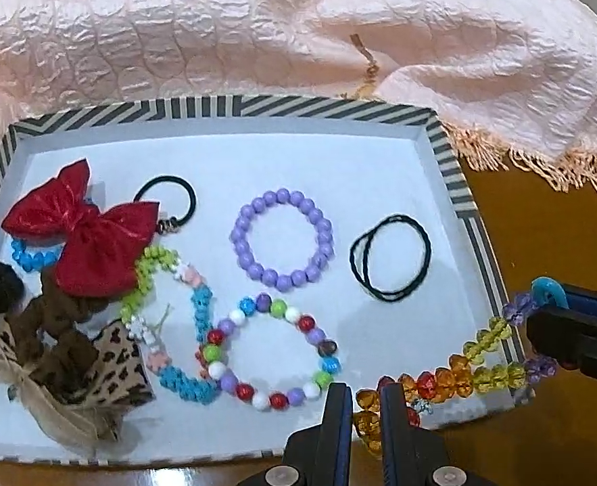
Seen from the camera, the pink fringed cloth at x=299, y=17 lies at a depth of 31 centimeters.
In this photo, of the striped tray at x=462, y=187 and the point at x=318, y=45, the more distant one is the point at x=318, y=45.
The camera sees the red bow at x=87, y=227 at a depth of 22 centimeters.
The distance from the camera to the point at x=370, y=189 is 29 centimeters.
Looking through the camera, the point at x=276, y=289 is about 24 centimeters away.
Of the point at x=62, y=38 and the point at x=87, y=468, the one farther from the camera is the point at x=62, y=38.
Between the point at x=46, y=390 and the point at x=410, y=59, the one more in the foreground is the point at x=46, y=390.
